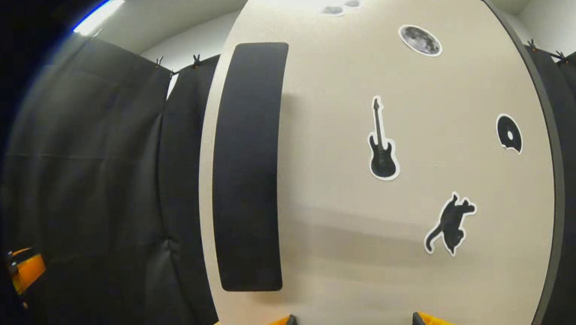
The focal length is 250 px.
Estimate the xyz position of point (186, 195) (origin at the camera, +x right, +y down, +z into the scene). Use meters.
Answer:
(-0.503, 0.153, 1.092)

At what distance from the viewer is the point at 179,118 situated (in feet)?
3.88

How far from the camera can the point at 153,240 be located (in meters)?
0.95

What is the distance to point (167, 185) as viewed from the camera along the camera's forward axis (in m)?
1.09

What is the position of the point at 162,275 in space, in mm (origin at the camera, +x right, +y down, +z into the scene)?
(-636, 539, 906)

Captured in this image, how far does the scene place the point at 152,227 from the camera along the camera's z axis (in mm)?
964

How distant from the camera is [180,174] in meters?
1.11

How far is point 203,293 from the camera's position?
0.99 m

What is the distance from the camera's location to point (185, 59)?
1348mm

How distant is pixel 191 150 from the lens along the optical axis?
113.3 cm

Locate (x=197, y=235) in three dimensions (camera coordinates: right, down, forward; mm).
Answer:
(-458, 367, 1067)

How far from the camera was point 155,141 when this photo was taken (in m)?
1.10
